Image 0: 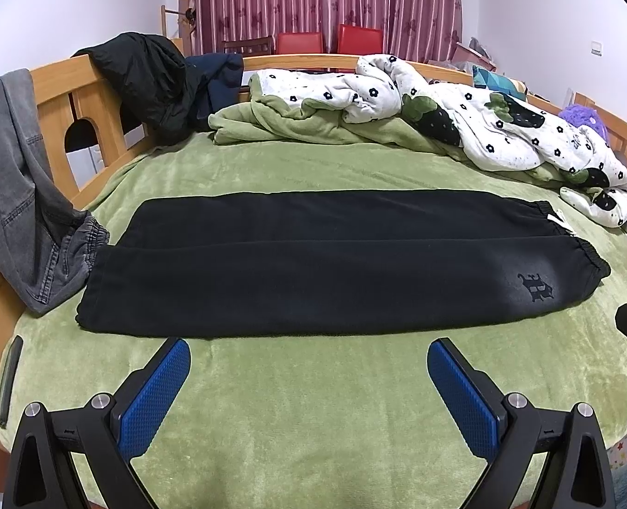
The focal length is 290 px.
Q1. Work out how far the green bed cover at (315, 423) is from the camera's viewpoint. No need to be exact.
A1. 24 centimeters

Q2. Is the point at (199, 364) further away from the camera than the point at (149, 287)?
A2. Nope

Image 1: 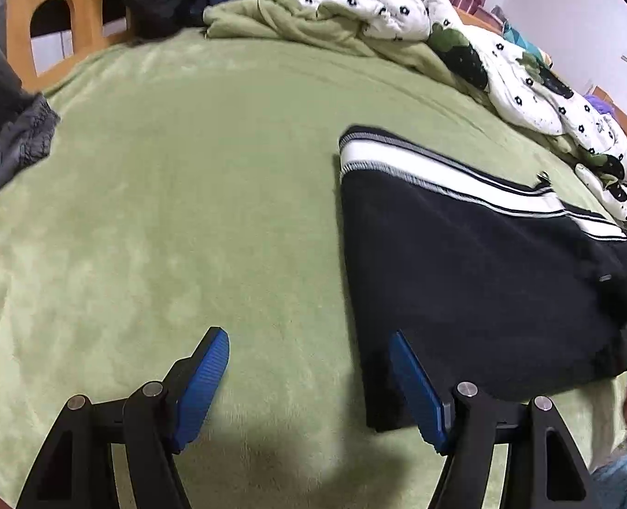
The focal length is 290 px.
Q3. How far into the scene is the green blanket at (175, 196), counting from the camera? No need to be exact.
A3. 20 centimeters

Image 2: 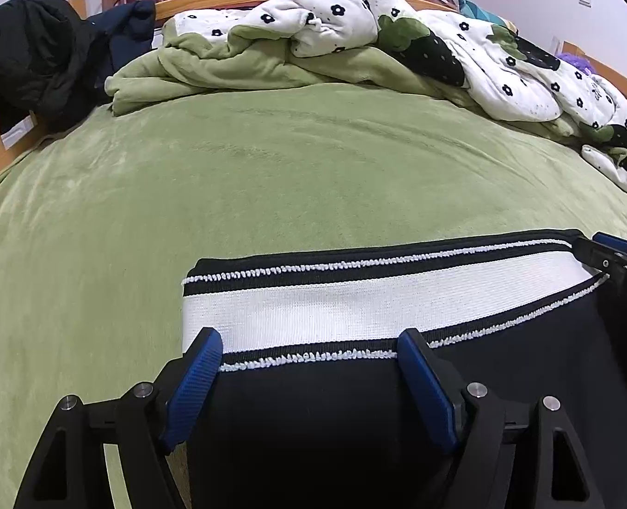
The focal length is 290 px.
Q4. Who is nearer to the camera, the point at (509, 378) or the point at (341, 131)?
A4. The point at (509, 378)

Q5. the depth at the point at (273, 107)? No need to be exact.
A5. 39 centimeters

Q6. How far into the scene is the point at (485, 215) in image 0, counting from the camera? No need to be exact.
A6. 51 centimeters

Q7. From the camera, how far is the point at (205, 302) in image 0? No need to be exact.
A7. 34 centimeters

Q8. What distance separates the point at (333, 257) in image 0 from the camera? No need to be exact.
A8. 38 centimeters

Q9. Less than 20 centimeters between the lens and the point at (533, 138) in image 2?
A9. Nope

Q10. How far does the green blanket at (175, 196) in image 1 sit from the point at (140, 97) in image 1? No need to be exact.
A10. 25 centimeters

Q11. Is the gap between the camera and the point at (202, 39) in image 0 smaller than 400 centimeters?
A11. Yep

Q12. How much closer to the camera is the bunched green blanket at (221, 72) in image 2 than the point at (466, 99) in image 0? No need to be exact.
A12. 30 centimeters

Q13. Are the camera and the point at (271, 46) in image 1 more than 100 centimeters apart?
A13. Nope

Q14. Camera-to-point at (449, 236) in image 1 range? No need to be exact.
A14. 19 centimeters

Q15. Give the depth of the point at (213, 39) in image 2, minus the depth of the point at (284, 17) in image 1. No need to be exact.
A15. -11 centimeters

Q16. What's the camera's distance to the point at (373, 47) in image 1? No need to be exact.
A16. 57 centimeters

